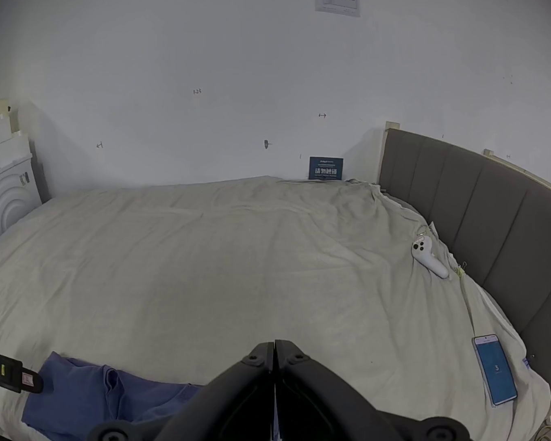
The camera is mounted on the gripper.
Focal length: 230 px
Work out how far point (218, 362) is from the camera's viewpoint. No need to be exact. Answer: 31 centimetres
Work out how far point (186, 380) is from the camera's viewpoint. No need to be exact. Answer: 28 centimetres
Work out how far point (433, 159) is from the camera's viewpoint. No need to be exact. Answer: 64 centimetres
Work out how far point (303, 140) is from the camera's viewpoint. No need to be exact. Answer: 112 centimetres
